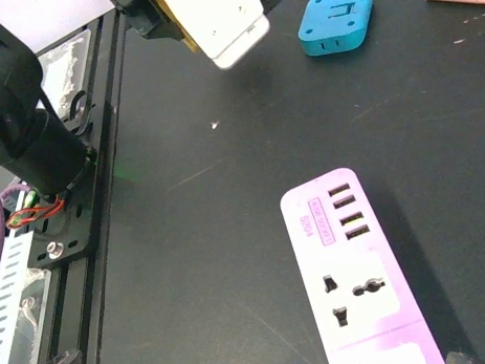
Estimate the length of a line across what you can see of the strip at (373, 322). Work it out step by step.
True size ≈ 4.8 cm
Opposite edges: (320, 339), (418, 308)
Apparent size = √((418 - 320)² + (339 - 308)²) = 103 px
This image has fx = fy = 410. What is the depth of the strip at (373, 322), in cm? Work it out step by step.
Distance = focal length · true size / apparent size = 410 · 4.8 / 103 = 19.1 cm
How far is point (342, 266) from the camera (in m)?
0.216
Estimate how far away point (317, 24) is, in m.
0.345
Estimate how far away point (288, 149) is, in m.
0.312
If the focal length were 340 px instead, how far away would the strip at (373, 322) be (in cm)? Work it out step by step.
Distance = focal length · true size / apparent size = 340 · 4.8 / 103 = 15.8 cm
